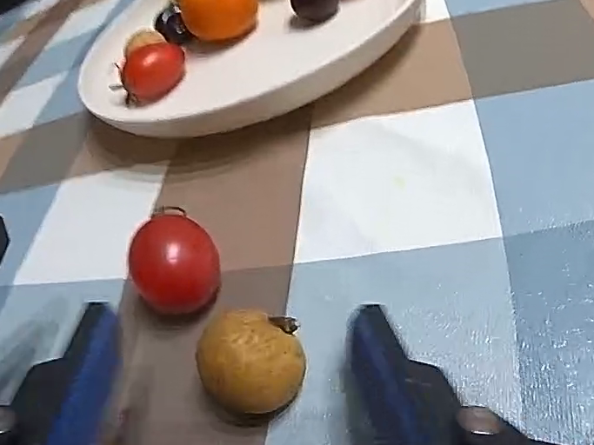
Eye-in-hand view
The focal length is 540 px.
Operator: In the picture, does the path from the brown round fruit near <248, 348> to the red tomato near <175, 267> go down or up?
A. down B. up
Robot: B
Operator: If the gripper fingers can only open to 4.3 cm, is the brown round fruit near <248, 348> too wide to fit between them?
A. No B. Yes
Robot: A
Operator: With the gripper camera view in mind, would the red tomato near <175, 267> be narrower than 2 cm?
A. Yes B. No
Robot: B
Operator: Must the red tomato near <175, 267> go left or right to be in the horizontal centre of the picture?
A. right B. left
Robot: A
